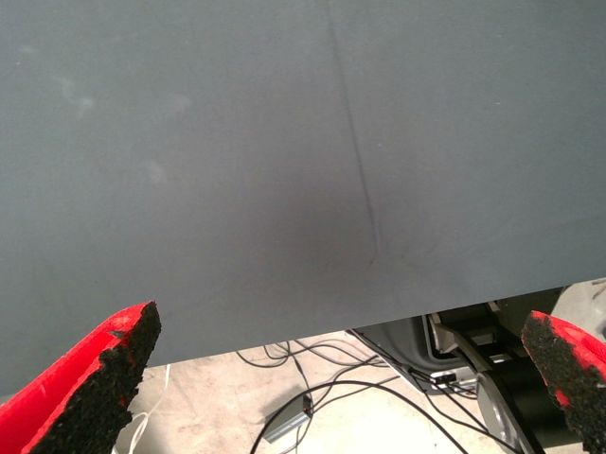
[INFO] farther item, the spot at pixel [298, 89] vs the spot at pixel [44, 343]: the spot at pixel [44, 343]
[INFO] Euclidean distance the spot at pixel [44, 343] to the spot at pixel [202, 389]: 131.4 cm
[INFO] the spot at pixel [323, 179] depth value: 32.0 cm
[INFO] the spot at pixel [202, 389] distance from viewpoint: 155.5 cm
